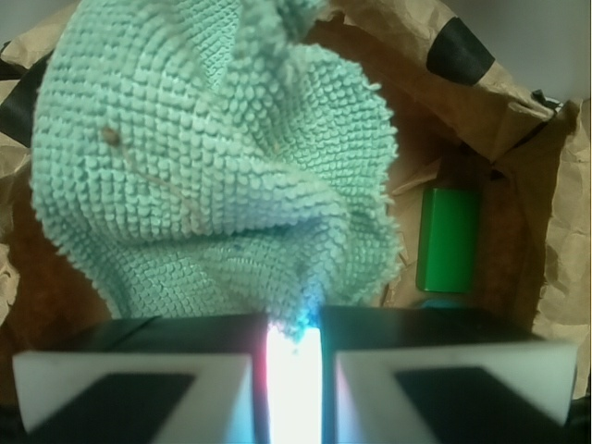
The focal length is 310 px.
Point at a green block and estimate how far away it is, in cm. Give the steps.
Position in the image: (449, 239)
Opposite edges: (443, 293), (452, 188)
Size in the image = sqrt((452 - 443)^2 + (293 - 188)^2) = 105 px
True size: about 6.4 cm
Depth = focal length * true size / size in the image = 310 * 6.4 / 105 = 18.9 cm
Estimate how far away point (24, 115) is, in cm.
9.1
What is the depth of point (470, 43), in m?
0.087
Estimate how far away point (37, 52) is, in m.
0.086
